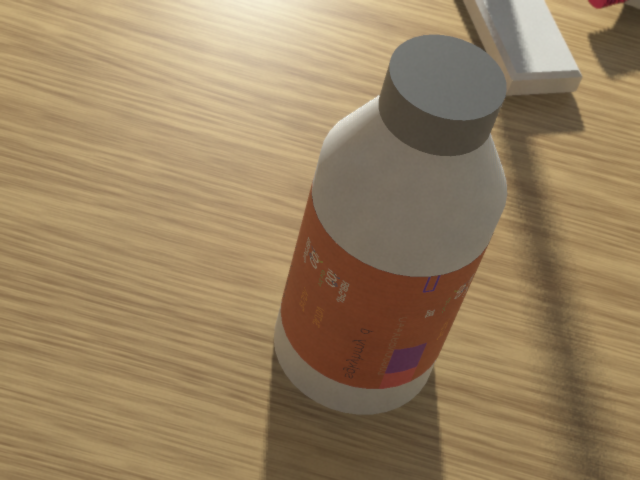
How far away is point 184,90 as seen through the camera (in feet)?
1.529

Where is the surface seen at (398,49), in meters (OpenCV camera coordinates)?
(0.020, -0.048, 0.320)

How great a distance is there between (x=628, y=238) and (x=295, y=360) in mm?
143

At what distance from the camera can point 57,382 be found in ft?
1.251

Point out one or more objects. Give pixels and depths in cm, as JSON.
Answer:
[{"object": "bottle", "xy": [394, 229], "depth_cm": 32.7}]

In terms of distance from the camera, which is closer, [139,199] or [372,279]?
[372,279]

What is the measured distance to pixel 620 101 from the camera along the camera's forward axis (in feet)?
1.654

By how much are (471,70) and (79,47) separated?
0.199 meters

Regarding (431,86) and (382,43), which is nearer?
(431,86)

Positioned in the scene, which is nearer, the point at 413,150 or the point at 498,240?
the point at 413,150

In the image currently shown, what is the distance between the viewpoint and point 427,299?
1.142ft

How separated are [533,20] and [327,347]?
19.8 centimetres

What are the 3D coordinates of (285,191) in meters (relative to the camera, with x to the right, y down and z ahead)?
(-0.012, -0.017, 0.444)

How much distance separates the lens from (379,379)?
1.239 feet

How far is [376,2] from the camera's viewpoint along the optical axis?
0.516 m

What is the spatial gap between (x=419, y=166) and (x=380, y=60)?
18.1 centimetres

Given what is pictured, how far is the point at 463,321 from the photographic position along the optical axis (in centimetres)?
42.2

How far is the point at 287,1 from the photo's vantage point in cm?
50.6
